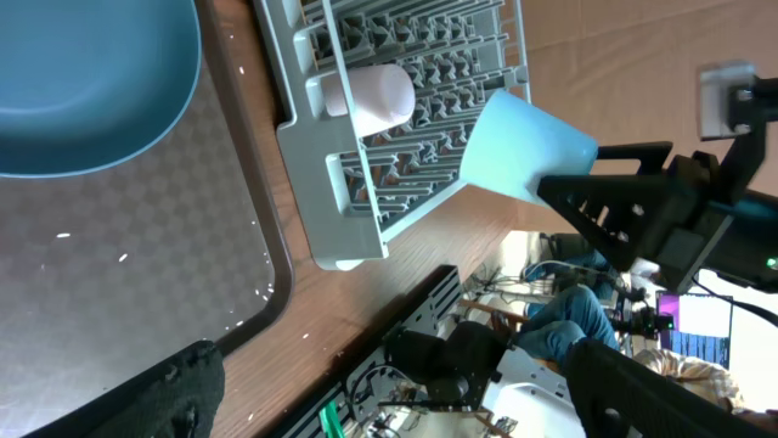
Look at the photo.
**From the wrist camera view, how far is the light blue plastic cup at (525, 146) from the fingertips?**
Approximately 22.3 cm.

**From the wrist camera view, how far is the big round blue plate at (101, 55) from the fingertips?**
Approximately 31.2 cm.

